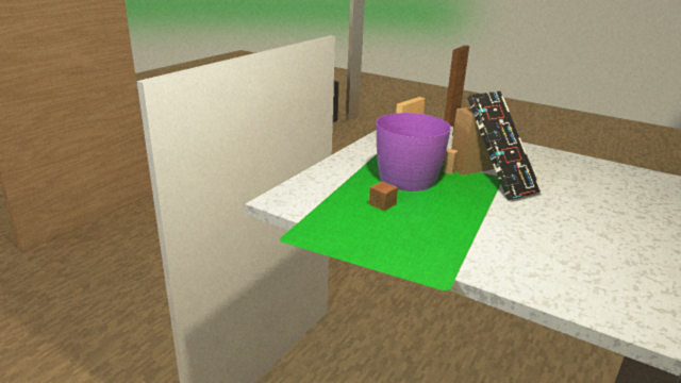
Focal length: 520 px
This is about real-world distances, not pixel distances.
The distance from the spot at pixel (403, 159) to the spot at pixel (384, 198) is 11 cm.
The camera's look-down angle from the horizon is 26°.
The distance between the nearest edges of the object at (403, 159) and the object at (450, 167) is 3 cm.
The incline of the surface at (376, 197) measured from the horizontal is 89°.
